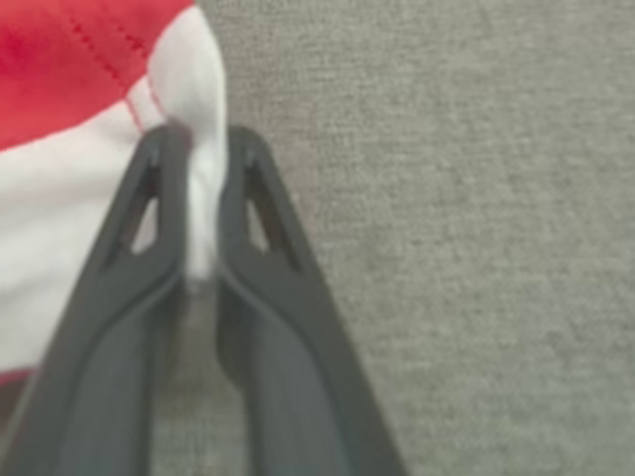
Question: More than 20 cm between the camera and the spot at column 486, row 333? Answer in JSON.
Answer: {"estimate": false}

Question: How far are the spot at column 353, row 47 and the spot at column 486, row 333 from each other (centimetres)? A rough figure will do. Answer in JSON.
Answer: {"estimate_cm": 7}

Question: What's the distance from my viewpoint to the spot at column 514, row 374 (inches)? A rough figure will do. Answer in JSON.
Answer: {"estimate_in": 5}

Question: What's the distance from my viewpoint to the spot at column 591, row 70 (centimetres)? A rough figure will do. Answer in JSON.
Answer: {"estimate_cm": 16}

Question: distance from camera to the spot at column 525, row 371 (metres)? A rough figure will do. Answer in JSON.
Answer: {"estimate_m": 0.13}

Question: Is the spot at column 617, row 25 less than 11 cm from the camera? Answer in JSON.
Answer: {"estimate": false}

